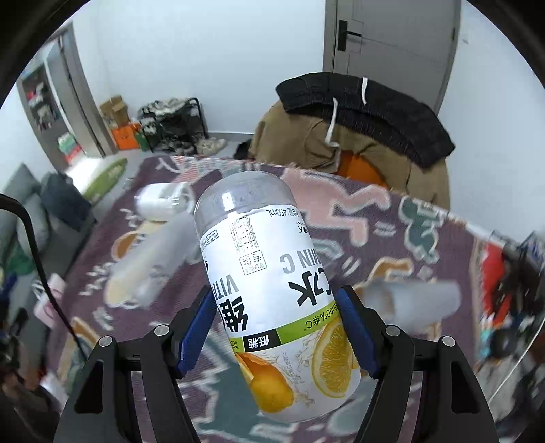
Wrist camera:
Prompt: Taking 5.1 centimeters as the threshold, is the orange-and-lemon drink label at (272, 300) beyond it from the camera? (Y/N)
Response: Y

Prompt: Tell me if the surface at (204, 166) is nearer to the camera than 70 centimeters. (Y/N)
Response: Y

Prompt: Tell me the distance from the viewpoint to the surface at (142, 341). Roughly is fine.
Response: 6 centimeters

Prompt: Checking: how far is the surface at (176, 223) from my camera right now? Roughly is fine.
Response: 29 centimeters

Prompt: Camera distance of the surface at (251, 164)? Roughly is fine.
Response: 39 centimeters

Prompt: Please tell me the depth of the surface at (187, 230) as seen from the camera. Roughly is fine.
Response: 30 centimeters

